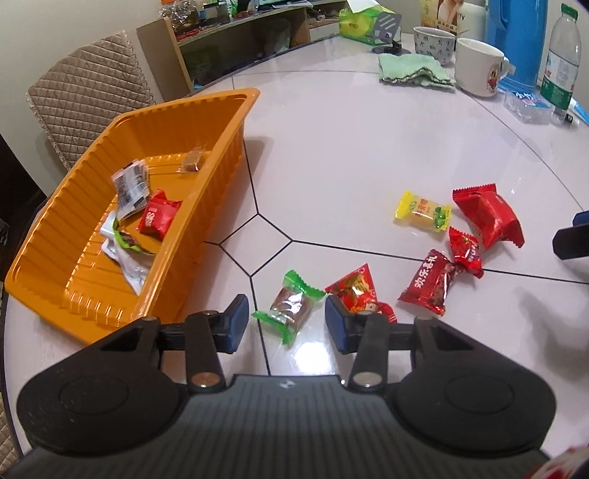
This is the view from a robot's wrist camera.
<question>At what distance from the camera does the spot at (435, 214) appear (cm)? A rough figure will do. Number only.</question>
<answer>20</answer>
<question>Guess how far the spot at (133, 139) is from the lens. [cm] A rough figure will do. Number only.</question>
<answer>31</answer>
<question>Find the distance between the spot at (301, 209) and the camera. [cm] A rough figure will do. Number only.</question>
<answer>24</answer>
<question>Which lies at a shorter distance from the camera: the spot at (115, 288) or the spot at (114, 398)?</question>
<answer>spot at (114, 398)</answer>
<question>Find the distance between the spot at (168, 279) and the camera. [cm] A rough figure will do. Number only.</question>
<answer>16</answer>
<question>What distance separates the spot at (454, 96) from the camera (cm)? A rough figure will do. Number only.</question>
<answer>34</answer>
